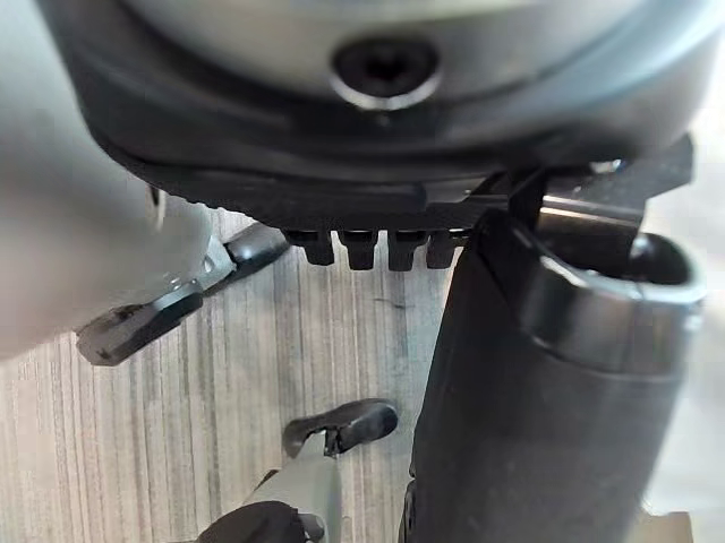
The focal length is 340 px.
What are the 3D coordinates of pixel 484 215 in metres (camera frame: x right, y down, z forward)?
(0.020, -0.014, 0.062)

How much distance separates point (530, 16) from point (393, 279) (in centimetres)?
55.0

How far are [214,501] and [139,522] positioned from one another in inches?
5.68

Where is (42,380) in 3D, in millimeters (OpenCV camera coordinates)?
(-581, 157, 577)

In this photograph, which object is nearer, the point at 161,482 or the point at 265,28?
the point at 265,28

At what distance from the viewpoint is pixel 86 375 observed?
1.892 feet

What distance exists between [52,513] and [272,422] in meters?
0.44

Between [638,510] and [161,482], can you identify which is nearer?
[638,510]

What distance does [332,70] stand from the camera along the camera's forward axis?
0.140 feet

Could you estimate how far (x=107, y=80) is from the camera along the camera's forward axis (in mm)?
46

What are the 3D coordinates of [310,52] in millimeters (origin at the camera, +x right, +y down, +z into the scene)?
(-8, -29, 41)

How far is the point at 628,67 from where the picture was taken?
0.122ft

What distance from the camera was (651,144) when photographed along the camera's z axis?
45mm

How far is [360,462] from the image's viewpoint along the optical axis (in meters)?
0.60

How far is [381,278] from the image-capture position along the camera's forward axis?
58.6 cm

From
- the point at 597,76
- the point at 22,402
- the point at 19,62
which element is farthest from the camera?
the point at 22,402

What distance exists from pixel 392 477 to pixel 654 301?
0.66 meters

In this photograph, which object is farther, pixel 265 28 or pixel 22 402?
pixel 22 402

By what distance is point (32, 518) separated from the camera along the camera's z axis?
0.60m

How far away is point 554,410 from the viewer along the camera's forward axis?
1.72 inches

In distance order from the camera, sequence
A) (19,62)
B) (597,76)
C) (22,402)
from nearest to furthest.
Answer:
(597,76), (19,62), (22,402)

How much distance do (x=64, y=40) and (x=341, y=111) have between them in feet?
0.12
